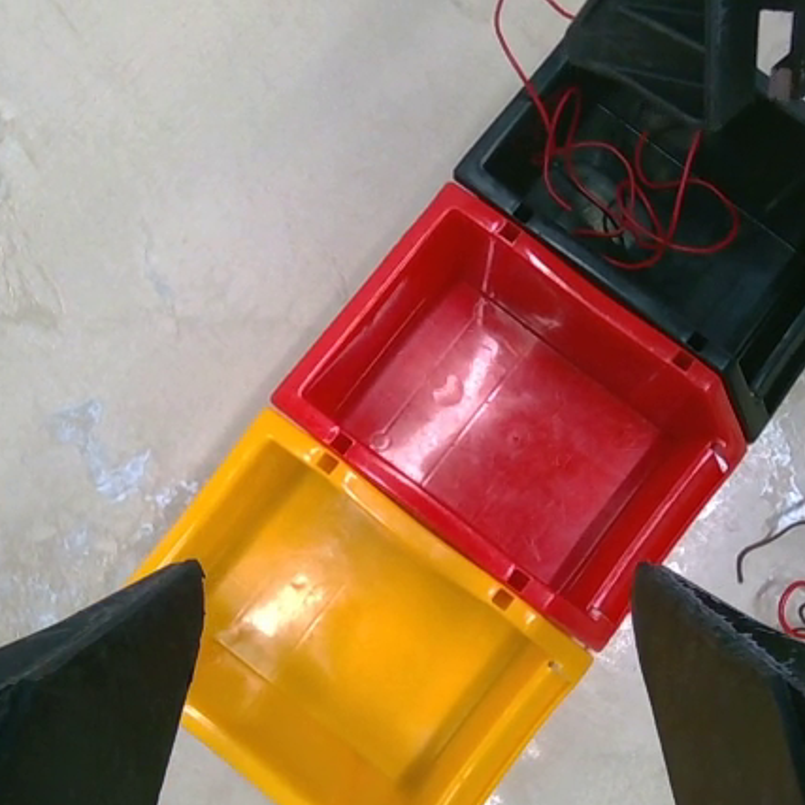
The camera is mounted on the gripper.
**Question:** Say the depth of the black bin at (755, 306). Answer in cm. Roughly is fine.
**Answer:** Roughly 38 cm

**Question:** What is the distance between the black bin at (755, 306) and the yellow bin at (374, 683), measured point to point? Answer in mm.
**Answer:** Roughly 274 mm

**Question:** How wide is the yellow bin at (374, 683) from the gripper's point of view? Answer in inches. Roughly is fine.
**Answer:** Roughly 5 in

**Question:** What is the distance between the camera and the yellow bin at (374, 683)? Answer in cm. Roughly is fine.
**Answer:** Roughly 36 cm

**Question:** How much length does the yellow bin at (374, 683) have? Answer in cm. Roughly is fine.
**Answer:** Roughly 18 cm

